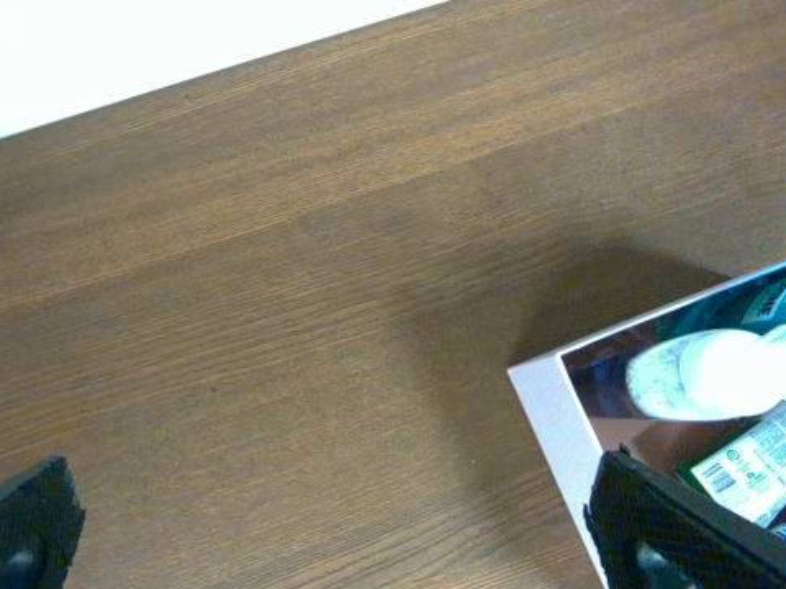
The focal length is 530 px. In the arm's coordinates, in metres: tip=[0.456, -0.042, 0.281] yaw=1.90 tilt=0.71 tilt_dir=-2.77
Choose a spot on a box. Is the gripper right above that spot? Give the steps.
Box: at (583, 426)
Going straight down, the gripper lands at: (352, 448)
Error right in the picture ≈ 0.128 m
Error up in the picture ≈ 0.015 m
Picture right, in the arm's axes = (cos(yaw), sin(yaw)) = (cos(1.90), sin(1.90)) = (-0.323, 0.946)
Picture up, in the arm's axes = (-sin(yaw), cos(yaw)) = (-0.946, -0.323)
Move = error right × picture right + error up × picture up = 0.128 × (-0.323, 0.946) + 0.015 × (-0.946, -0.323) = (-0.056, 0.116) m
Goal = tip + move = (0.456, -0.042) + (-0.056, 0.116) = (0.400, 0.074) m
Distance to move = √((-0.056)² + 0.116²) = 0.129 m
Lined up (within 0.02 m)? 0.129 ≥ 0.02, so no
